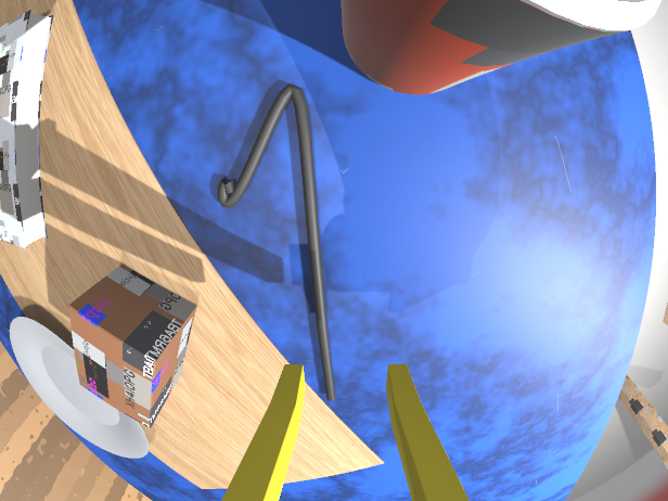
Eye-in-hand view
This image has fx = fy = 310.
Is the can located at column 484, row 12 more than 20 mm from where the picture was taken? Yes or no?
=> Yes
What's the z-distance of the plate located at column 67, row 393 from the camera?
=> 244 mm
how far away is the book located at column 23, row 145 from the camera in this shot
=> 129 mm
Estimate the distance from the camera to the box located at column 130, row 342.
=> 131 mm
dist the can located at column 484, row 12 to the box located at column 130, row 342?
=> 182 mm
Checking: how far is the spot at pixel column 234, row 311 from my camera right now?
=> 183 mm
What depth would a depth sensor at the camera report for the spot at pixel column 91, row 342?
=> 131 mm
